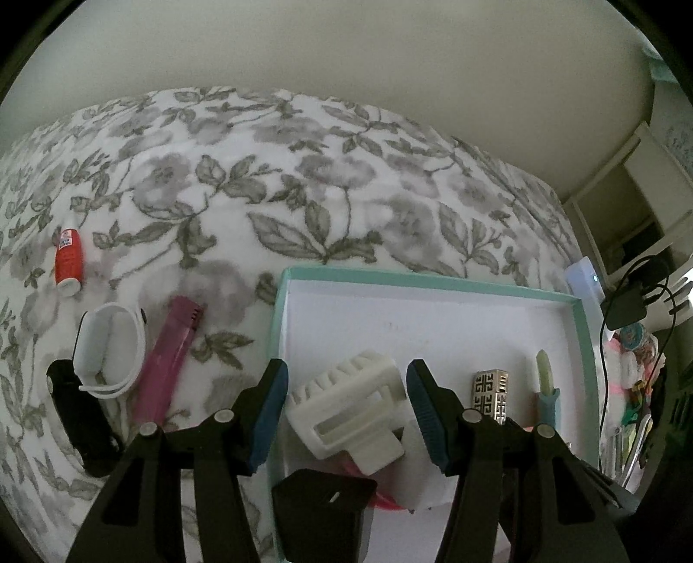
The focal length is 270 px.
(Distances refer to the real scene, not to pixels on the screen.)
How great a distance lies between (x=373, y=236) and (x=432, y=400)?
137 millimetres

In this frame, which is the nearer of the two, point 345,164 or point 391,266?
point 391,266

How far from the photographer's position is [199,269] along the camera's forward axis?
0.15m

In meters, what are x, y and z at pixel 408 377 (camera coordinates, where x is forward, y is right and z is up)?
(0.111, 0.028, -0.035)

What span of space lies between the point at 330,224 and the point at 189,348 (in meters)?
0.13

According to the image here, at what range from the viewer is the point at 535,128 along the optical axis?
29.3cm

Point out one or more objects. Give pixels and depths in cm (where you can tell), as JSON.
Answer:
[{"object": "black case", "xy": [78, 416]}, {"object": "red bottle", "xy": [69, 258]}, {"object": "teal-rimmed tray", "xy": [583, 342]}, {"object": "pink lighter", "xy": [167, 360], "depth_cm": 12.2}, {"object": "black block", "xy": [323, 516], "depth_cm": 8.1}, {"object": "floral bedspread", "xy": [260, 173], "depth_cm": 19.5}]

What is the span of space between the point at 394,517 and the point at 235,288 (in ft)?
0.57

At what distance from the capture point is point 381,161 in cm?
23.5

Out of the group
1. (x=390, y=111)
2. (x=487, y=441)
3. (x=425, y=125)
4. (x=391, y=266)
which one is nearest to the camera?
(x=487, y=441)

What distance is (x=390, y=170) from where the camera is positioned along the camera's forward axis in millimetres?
232

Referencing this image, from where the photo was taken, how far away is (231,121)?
0.22 metres

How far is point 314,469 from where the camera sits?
124 mm

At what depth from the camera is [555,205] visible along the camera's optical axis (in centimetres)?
33.2

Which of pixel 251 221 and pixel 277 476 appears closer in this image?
pixel 277 476

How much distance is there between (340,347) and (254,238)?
0.09 m

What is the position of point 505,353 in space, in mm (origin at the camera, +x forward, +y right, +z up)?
(182, 128, -45)

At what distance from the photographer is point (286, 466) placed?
0.400ft
